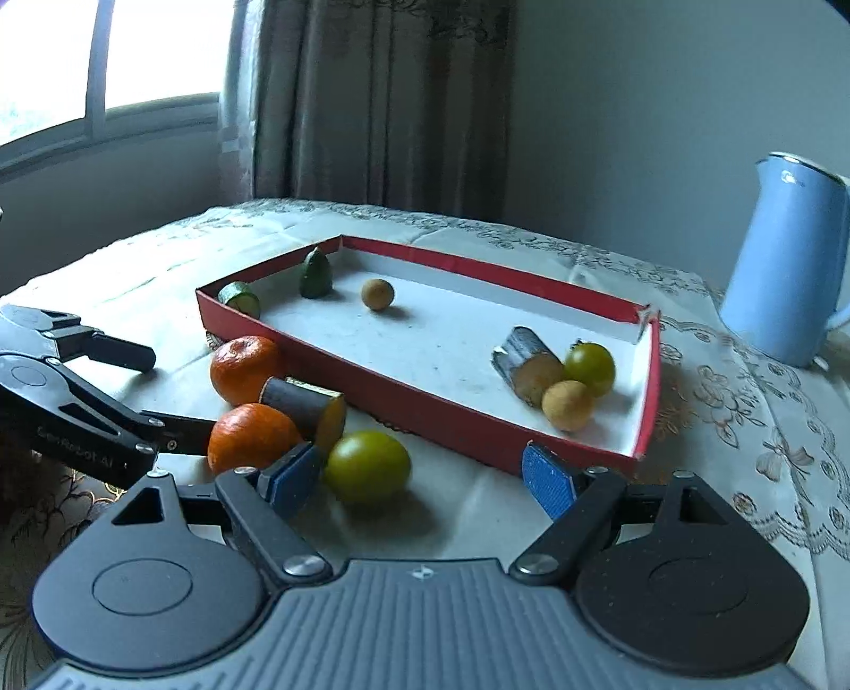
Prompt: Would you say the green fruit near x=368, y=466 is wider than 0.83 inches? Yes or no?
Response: yes

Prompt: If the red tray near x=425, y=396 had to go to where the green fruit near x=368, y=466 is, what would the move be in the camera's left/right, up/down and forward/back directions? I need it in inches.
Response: left: 0.9 inches, down: 1.0 inches, back: 1.2 inches

